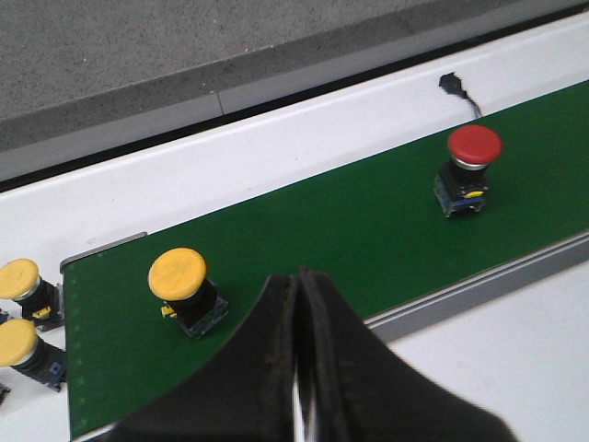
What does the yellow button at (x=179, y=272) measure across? Approx. 3.9 cm
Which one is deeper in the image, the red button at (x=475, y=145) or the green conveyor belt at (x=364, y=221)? The green conveyor belt
